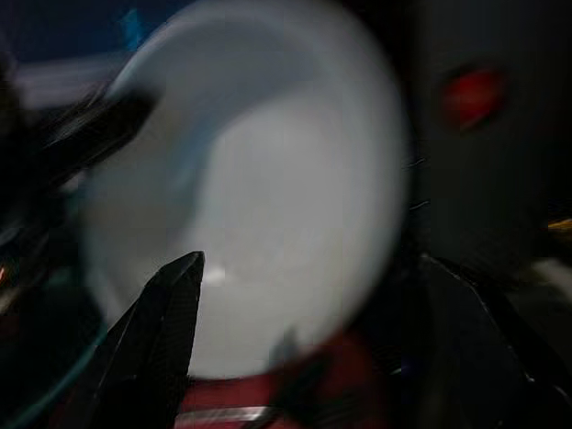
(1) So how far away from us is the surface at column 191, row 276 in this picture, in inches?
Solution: 3.9 in
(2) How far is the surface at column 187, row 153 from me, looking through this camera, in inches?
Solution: 8.4 in
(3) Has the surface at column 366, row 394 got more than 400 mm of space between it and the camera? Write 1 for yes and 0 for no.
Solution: 0
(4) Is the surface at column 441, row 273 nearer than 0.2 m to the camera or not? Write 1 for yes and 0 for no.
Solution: 1
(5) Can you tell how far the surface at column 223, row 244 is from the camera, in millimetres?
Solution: 213 mm
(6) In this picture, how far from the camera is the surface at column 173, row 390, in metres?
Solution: 0.080 m
